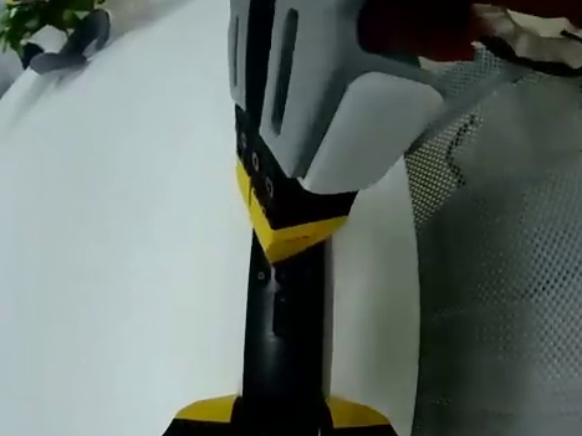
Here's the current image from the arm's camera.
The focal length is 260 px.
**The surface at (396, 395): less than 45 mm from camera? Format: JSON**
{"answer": false}

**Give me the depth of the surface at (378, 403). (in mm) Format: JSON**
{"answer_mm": 111}

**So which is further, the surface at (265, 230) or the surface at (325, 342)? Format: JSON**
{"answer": "surface at (325, 342)"}

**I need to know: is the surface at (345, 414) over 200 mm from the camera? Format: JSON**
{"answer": false}

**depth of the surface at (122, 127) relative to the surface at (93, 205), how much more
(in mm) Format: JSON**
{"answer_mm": 37}

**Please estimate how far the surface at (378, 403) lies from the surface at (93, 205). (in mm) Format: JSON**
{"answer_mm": 239}

